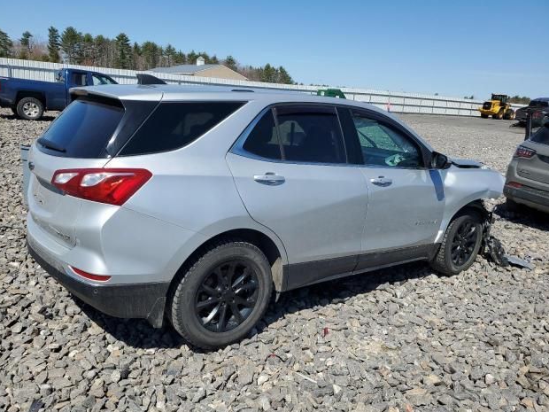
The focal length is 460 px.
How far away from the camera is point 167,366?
312 cm

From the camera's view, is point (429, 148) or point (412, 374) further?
point (429, 148)

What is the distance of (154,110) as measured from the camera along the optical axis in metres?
2.91

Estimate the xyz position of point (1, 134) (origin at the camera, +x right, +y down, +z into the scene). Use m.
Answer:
(-6.58, -1.73, 11.09)

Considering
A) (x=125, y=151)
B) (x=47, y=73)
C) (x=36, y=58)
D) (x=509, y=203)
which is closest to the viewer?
(x=125, y=151)

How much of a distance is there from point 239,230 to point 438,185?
222cm

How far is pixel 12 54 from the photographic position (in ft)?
206

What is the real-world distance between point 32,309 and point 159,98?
6.51 feet

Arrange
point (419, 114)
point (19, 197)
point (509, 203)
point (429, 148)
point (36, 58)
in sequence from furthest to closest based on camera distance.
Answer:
point (36, 58), point (419, 114), point (509, 203), point (19, 197), point (429, 148)

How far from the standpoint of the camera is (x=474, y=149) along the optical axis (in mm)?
16075

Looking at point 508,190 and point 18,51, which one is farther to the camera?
point 18,51

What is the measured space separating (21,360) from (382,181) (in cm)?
298

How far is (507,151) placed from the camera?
16.6m

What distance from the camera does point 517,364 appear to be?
3.46 metres

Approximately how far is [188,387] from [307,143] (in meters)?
1.95

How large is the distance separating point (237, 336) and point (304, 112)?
1.79 metres

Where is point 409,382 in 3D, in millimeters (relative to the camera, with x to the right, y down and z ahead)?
(926, 1208, 3154)

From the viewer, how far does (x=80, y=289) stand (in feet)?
9.20

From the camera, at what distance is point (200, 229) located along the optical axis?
2.90 metres

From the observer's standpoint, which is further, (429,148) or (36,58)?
(36,58)

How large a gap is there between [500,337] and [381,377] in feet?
4.32

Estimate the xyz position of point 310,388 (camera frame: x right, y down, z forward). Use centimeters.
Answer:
(23, 119, 301)

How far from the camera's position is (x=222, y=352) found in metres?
3.31
